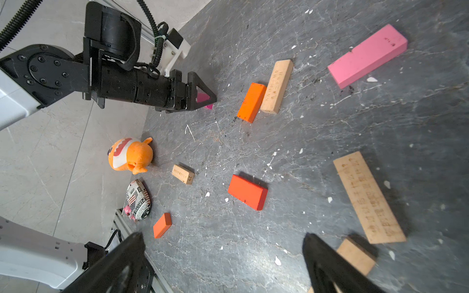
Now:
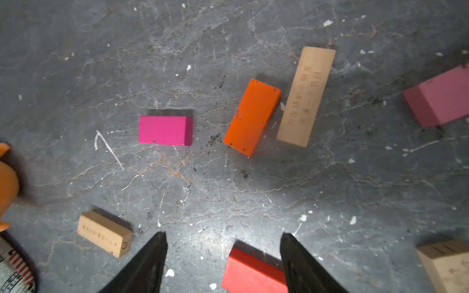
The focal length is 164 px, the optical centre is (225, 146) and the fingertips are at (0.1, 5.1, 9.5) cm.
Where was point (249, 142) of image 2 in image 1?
[248, 114]
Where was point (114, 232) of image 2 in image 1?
[186, 170]
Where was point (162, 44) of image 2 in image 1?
[219, 77]
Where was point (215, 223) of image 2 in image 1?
[231, 163]
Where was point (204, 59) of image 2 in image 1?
[235, 79]
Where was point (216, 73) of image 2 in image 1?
[240, 84]
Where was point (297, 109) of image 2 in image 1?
[270, 92]
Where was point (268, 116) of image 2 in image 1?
[258, 99]
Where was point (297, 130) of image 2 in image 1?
[269, 102]
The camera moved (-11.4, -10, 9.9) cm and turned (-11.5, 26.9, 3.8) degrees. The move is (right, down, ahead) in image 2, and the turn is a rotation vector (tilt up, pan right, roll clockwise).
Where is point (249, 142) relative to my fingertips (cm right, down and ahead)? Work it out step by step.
Same point in image 1: (248, 114)
Lens distortion: small
Without the rotation = (248, 114) rotated by (11.5, -26.9, -3.8) degrees = (164, 76)
Parallax in x = 164 - 249 = -85 px
Pixels from centre = 164 - 225 = -61 px
Depth = (focal length × move right - pixels from centre × move ahead) / parallax = (164 × (-11.4) - (-61) × 9.9) / (-85) = (-1869.6 - (-603.9)) / (-85) = -1265.7 / (-85) = 14.9 cm
Right of the camera = (x - centre x) × depth / focal length = (249 - 225) × 14.9 / 164 = 2.2 cm
Down from the camera = (y - centre y) × depth / focal length = (142 - 146) × 14.9 / 164 = -0.4 cm
From the fingertips = (right, down, depth) - fingertips = (2.2, -0.4, 14.9) - (0.1, 5.1, 9.5) = (2.1, -5.5, 5.4) cm
Is that point where the fingertips would close? no
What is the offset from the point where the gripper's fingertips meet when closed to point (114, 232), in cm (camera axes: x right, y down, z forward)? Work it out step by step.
Same point in image 1: (186, 170)
Lens distortion: small
Without the rotation = (186, 170) rotated by (11.5, -26.9, -3.8) degrees = (88, 144)
Parallax in y = 144 - 232 = -88 px
Pixels from centre = 144 - 146 = -2 px
Depth = (focal length × move down - pixels from centre × move ahead) / parallax = (164 × (-10) - (-2) × 9.9) / (-88) = (-1640 - (-19.8)) / (-88) = -1620.2 / (-88) = 18.4 cm
Right of the camera ≈ -12.4 cm
Down from the camera ≈ 9.0 cm
From the fingertips = (right, down, depth) - fingertips = (-12.4, 9.0, 18.4) - (0.1, 5.1, 9.5) = (-12.5, 3.9, 8.9) cm
Is that point where the fingertips would close? no
